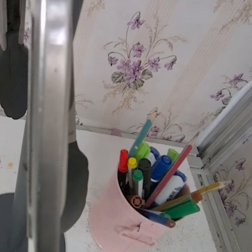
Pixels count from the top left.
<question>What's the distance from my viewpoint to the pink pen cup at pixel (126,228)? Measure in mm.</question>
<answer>321 mm</answer>
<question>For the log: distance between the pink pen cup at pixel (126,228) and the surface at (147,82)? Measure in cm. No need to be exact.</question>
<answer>28 cm</answer>
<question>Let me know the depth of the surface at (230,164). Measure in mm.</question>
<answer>597 mm</answer>
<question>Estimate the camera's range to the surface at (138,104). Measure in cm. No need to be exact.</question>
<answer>56 cm</answer>
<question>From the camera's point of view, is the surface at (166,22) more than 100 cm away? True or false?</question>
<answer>false</answer>
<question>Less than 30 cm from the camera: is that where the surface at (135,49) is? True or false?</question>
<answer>false</answer>
